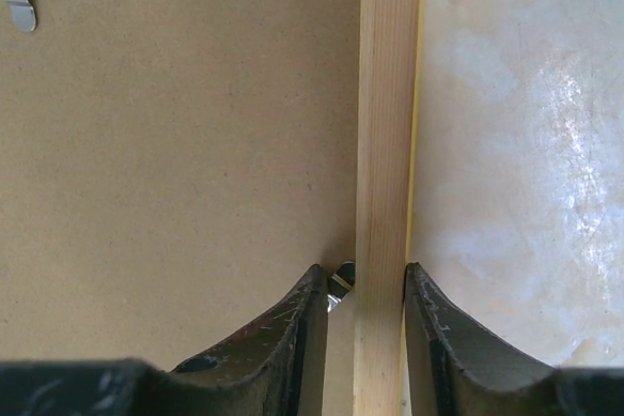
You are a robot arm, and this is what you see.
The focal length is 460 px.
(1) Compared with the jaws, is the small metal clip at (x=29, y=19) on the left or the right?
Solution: left
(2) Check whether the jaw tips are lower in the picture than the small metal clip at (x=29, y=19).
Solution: yes
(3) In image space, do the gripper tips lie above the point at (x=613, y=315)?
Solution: yes
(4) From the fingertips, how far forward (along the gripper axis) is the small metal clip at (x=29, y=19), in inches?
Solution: 2.3 in
